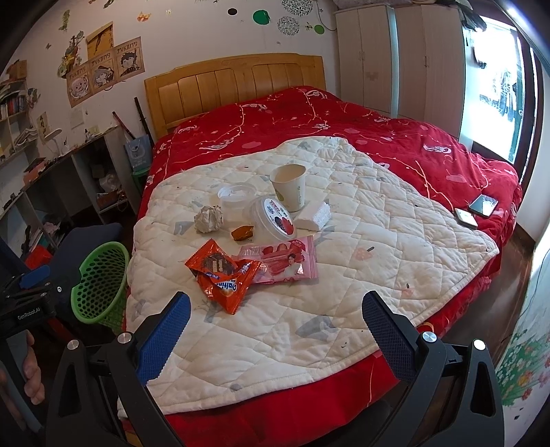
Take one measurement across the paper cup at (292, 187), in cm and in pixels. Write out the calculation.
True size ≈ 6.5 cm
Edge pixels: (273, 187), (305, 188)
Apparent size = √((305 - 273)² + (188 - 187)²) = 32 px
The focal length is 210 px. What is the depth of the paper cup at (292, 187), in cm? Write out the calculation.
Distance from the camera = focal length × true size / apparent size = 210 × 6.5 / 32 = 42.7 cm
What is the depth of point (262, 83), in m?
1.633
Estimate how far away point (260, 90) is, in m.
1.664
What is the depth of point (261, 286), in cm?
30.1
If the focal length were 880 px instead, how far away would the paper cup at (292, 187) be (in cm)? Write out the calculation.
Distance from the camera = focal length × true size / apparent size = 880 × 6.5 / 32 = 178.8 cm
